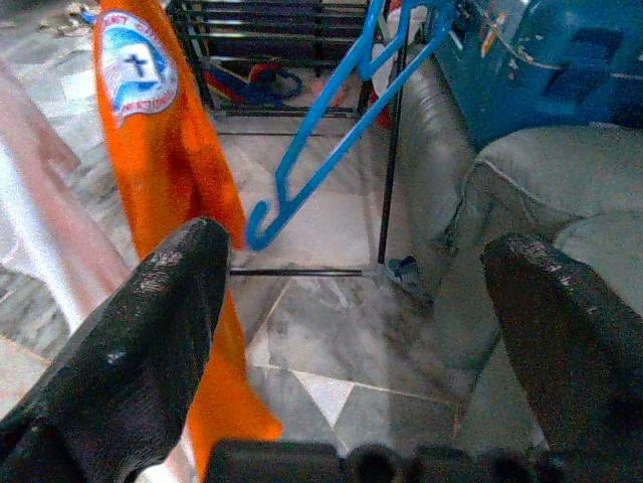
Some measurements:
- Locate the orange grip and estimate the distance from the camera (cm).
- not in view
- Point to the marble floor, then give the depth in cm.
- (332, 332), 94.5 centimetres
